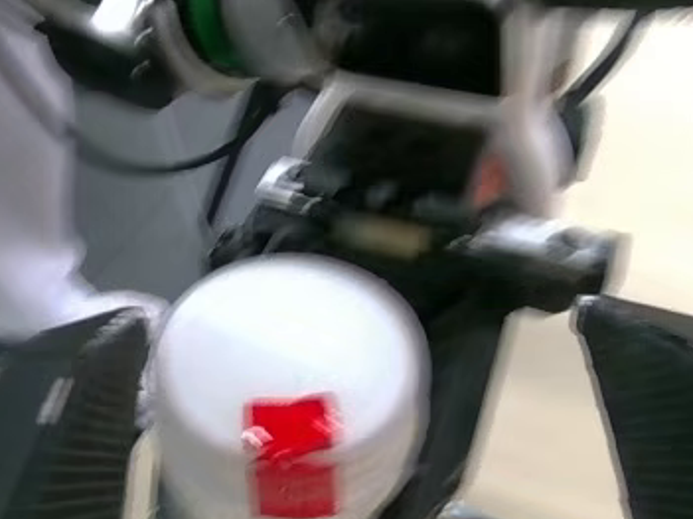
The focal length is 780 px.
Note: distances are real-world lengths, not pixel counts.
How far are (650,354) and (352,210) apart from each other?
0.093m

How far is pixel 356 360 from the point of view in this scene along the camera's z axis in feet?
0.337

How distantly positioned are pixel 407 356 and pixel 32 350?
0.161ft

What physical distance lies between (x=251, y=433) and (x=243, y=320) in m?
0.018

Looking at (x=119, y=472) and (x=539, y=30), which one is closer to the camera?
(x=119, y=472)

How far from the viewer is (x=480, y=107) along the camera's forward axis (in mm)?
168

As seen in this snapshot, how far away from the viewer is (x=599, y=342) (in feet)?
0.326

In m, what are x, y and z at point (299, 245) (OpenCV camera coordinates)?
(-0.011, -0.003, 0.171)

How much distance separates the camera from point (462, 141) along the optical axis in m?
0.174

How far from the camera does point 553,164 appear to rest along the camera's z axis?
0.651ft

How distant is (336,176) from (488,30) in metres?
0.051

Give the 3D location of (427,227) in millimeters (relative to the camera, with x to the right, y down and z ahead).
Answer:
(17, -7, 165)

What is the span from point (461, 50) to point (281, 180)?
2.09 inches

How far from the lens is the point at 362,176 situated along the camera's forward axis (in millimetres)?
176

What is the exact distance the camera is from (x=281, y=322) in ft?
0.348

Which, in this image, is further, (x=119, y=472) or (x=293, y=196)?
(x=293, y=196)

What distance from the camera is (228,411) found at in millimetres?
96

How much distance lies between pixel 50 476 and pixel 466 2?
104 mm

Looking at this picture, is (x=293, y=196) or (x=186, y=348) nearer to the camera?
(x=186, y=348)

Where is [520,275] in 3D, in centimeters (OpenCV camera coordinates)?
(3.4, 0.3, 15.8)

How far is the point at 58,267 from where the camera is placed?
1038 millimetres
